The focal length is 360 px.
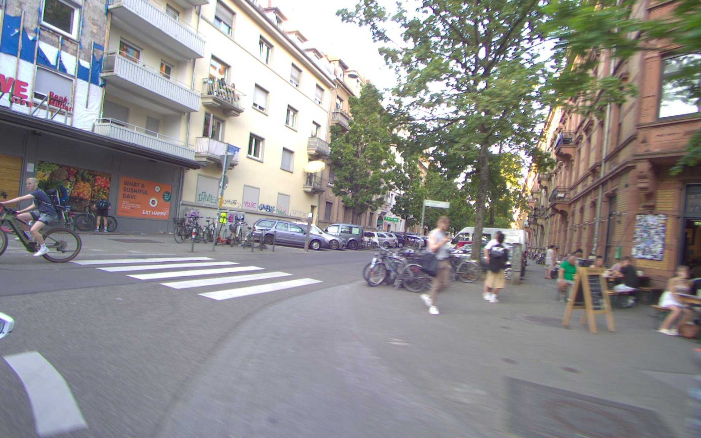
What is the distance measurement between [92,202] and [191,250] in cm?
577

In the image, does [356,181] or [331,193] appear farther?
[331,193]

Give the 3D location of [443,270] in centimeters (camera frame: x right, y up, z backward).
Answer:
(178, -77, -700)

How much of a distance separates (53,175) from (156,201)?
4.53 m

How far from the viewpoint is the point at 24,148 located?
1295cm

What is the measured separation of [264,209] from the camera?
26.3 metres

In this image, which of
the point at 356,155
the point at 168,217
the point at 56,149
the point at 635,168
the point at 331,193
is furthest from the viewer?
the point at 331,193

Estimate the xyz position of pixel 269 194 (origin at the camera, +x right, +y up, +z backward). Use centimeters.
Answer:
(-613, 245, -2660)

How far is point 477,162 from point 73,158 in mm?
16748

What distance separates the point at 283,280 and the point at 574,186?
67.9ft

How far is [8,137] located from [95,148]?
9.43 ft

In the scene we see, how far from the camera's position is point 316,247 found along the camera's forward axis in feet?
70.0

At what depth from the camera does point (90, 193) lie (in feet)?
49.6

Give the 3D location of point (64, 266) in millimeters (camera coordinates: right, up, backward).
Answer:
(-5935, -756, -7446)

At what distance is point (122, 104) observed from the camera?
1733 centimetres

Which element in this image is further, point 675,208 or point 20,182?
point 20,182

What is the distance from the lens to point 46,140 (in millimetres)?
13434

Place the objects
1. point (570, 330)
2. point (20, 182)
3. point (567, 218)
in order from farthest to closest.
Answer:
point (567, 218), point (20, 182), point (570, 330)

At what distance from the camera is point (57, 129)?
12.4 metres

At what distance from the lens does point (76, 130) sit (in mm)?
12593

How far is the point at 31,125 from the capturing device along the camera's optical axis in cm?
1154

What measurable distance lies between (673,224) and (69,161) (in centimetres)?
2157

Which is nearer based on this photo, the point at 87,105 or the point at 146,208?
the point at 87,105
